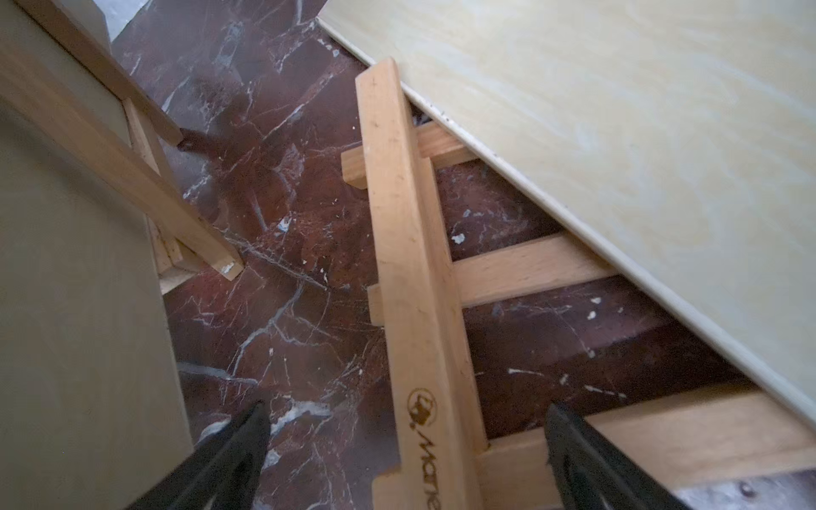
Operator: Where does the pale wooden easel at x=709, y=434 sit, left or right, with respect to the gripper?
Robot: right
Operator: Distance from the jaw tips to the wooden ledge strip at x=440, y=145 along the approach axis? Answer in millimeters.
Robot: around 96 millimeters
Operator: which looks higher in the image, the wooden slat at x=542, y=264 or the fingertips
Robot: the wooden slat at x=542, y=264
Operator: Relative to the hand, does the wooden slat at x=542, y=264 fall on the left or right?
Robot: right
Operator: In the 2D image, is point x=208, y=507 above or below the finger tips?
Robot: below
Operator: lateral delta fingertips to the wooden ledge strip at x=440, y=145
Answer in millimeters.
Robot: right 18 millimeters
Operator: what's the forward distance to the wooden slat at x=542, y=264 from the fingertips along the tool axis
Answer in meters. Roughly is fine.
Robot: around 0.05 meters
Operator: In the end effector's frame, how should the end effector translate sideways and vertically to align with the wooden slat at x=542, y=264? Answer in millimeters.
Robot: right 60 millimeters / up 27 millimeters
